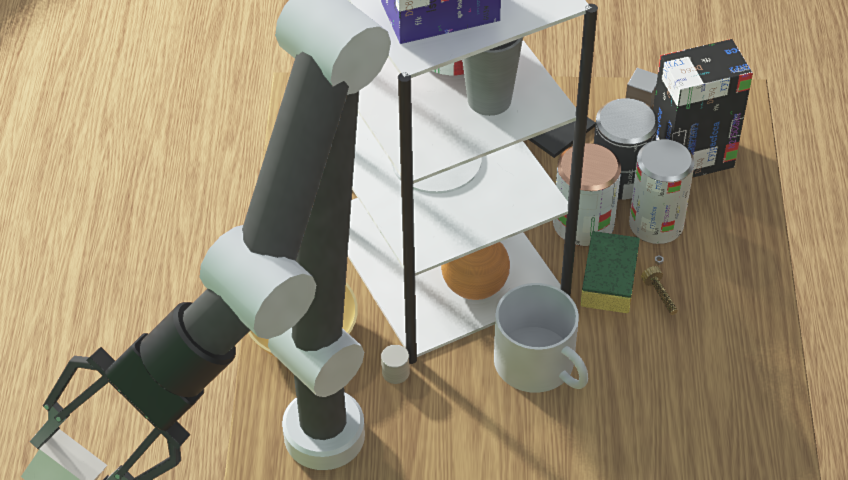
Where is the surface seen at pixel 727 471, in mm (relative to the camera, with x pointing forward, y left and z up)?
(1854, -329, -251)

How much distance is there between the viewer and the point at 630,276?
1.978 meters

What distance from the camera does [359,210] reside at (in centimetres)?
208.6

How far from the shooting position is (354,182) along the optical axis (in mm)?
1915

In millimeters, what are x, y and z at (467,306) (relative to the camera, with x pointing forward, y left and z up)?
(1992, -51, -78)

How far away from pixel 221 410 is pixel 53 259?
0.447m

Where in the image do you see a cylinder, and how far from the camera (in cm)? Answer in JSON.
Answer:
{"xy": [395, 364], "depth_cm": 190.7}

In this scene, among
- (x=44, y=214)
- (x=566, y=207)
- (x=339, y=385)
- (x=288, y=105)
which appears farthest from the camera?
(x=44, y=214)

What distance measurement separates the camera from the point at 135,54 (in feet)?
10.808

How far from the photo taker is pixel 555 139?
2.155 m

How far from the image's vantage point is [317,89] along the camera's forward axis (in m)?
1.433

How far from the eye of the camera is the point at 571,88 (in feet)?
7.287

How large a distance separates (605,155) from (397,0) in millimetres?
492

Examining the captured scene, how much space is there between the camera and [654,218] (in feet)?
6.611

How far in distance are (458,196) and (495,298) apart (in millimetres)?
159

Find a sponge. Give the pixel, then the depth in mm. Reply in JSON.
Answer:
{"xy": [610, 272], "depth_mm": 1982}

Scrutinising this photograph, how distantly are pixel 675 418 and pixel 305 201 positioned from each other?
64.0cm

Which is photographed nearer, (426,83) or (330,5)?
(330,5)

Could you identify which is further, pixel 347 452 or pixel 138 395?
pixel 347 452
